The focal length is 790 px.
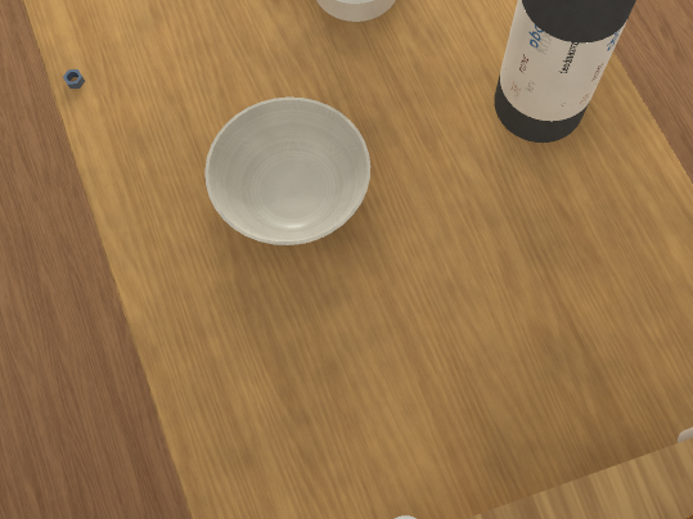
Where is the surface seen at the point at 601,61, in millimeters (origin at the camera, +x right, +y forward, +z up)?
(208, 635, 162)

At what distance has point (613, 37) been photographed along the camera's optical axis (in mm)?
610

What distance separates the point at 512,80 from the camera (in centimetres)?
69.0

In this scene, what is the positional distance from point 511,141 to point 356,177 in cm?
15.7

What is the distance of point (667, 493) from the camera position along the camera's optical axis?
334 millimetres

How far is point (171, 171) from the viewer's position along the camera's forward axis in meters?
0.75

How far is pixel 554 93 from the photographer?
66.6cm

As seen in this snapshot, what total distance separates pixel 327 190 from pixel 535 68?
0.21 meters

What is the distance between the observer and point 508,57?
68.2 cm

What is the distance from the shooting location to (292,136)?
74.3cm

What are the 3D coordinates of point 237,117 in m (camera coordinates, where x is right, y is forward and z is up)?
(-0.097, 0.716, 0.127)

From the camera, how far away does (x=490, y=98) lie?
30.12 inches

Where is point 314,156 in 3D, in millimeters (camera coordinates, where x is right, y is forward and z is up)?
(-30, 744, 97)

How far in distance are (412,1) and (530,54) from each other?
0.691 ft

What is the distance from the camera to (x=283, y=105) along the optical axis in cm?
72.5
